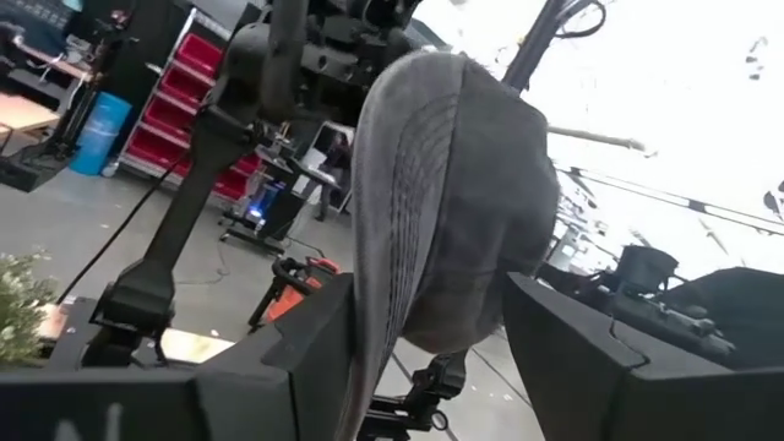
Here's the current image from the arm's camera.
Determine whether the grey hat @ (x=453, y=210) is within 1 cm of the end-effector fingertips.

no

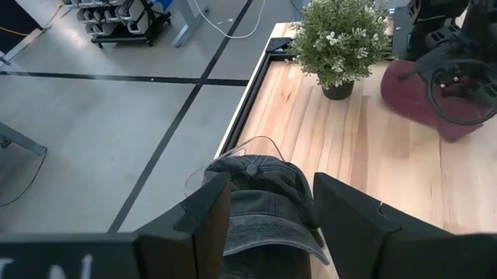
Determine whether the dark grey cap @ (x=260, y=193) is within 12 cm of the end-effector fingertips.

no

